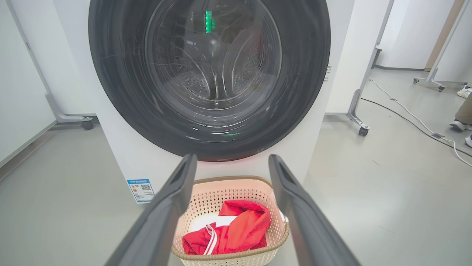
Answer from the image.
the spot at pixel (300, 142) camera depth ... 51.2cm.
the spot at pixel (226, 109) camera depth ... 46.4cm.
the spot at pixel (213, 81) camera depth ... 44.9cm.
the spot at pixel (117, 29) camera depth ... 31.9cm.
the spot at pixel (146, 189) camera depth ... 56.7cm.
the spot at pixel (156, 171) camera depth ... 53.4cm.
camera-to-spot at pixel (89, 257) distance ... 39.6cm.
